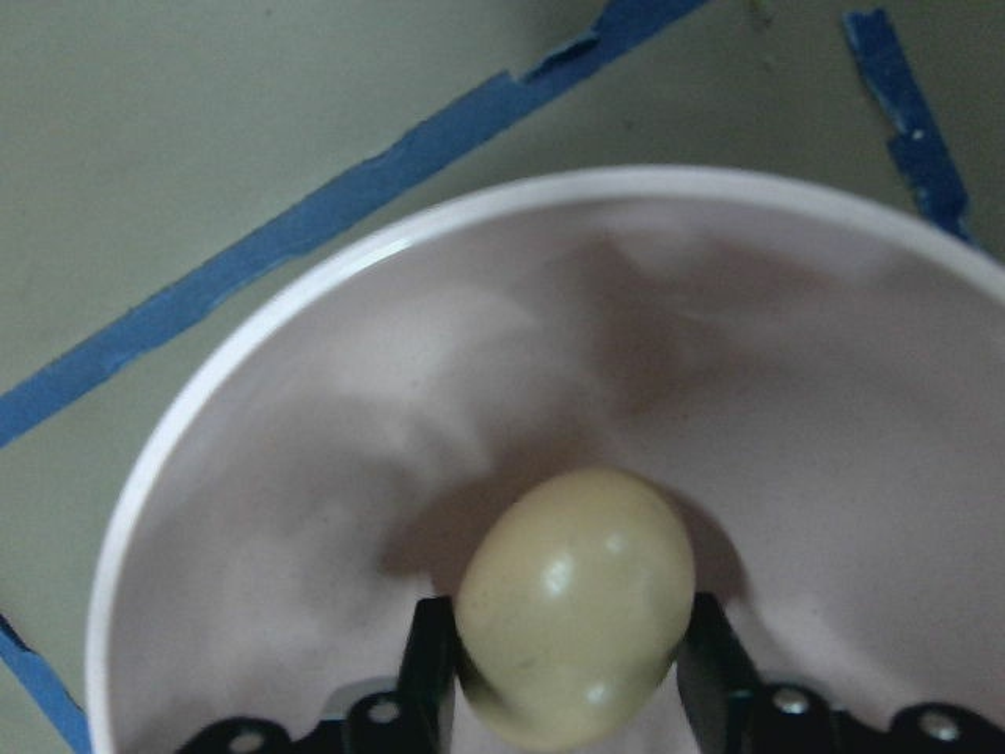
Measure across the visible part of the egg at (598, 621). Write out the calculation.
Physical span ~ 4.2 cm
Edge pixels: (473, 559), (671, 658)
Span in pixels = sqrt((671 - 473)**2 + (658 - 559)**2) = 221 px
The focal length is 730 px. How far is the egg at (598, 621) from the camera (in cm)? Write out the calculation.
Distance = focal length * physical span / span in pixels = 730 * 4.2 / 221 = 13.9 cm
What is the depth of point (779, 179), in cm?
14.8
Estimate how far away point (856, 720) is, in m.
0.110
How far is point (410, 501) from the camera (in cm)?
15.9
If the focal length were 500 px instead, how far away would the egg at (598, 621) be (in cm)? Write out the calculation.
Distance = focal length * physical span / span in pixels = 500 * 4.2 / 221 = 9.5 cm
